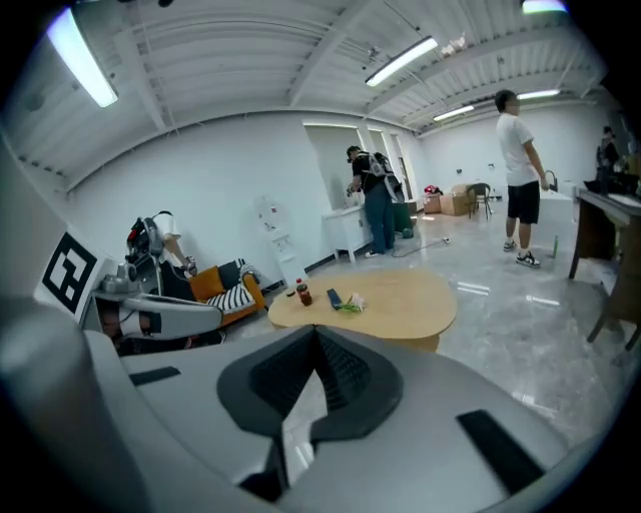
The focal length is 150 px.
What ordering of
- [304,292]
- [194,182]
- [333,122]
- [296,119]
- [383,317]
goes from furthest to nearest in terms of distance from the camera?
1. [333,122]
2. [296,119]
3. [194,182]
4. [304,292]
5. [383,317]

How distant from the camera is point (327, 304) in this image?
0.791 metres

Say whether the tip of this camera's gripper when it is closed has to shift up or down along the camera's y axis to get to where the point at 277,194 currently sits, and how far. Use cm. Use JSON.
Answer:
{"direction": "up", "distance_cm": 95.0}

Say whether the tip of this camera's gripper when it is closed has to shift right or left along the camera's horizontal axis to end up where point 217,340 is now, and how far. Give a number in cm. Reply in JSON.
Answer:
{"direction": "left", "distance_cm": 101.6}

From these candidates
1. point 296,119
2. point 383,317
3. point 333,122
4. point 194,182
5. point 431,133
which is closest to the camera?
point 383,317

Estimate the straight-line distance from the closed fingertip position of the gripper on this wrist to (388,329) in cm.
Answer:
54.1

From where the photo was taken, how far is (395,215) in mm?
2772

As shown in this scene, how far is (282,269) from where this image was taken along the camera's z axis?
6.499 feet

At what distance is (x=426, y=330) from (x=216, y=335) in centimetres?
176.4

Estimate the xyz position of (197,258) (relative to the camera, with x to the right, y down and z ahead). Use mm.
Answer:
(-1599, 54, 1725)

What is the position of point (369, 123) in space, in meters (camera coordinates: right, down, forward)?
(1.326, -3.333, 3.058)

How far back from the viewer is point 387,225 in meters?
2.225

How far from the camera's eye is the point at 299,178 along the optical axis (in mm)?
2316

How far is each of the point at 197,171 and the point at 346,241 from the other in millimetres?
2381

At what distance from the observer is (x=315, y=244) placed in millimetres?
2569

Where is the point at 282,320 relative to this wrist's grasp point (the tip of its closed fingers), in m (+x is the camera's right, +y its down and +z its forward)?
(-0.177, 0.303, 0.660)

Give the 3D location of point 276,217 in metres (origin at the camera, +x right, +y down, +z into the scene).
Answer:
(-0.535, -0.479, 1.948)

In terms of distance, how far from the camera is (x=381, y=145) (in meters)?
3.455

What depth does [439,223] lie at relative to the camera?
2704mm

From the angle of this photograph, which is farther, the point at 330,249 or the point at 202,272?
the point at 330,249

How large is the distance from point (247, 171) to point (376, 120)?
371.9 centimetres

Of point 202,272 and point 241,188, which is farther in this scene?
point 241,188

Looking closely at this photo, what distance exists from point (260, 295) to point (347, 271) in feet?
3.988

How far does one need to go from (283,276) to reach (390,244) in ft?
5.676

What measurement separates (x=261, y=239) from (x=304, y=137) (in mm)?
1933

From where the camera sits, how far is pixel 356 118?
2.835 m

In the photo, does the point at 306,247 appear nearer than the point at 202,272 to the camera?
No
